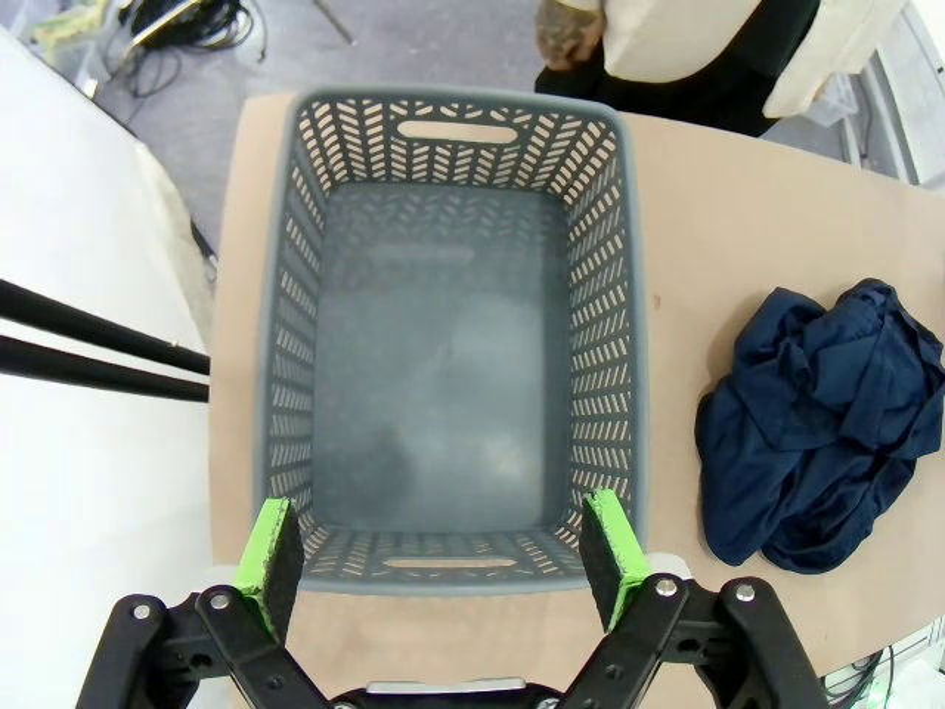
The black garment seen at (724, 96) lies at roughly 0.604m from the camera.
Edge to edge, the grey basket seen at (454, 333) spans 0.223m.
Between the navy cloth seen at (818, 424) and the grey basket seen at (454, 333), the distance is 0.332m.
